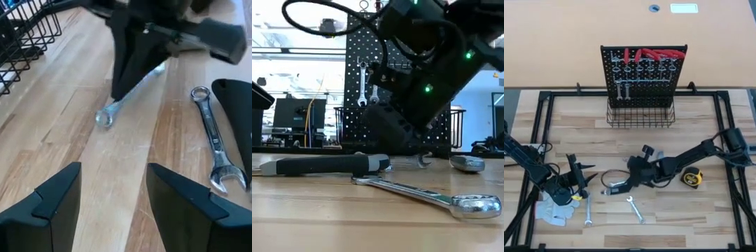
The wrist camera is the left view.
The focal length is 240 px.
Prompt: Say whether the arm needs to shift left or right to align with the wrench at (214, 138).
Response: Right

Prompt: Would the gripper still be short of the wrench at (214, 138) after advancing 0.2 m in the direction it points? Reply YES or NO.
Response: NO

